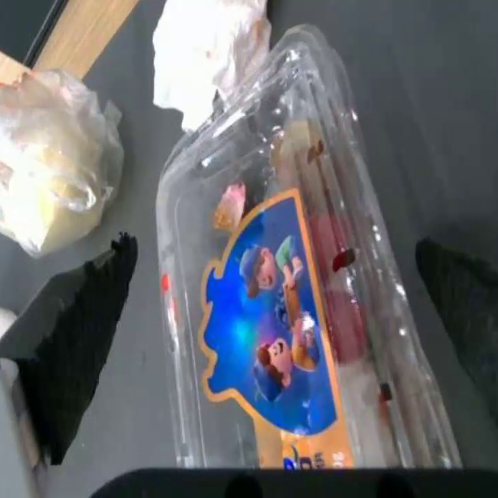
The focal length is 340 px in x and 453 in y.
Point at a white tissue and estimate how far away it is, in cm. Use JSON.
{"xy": [210, 42], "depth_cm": 16.5}
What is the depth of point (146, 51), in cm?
25.5
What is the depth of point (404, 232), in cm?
13.5
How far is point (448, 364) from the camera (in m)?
0.121
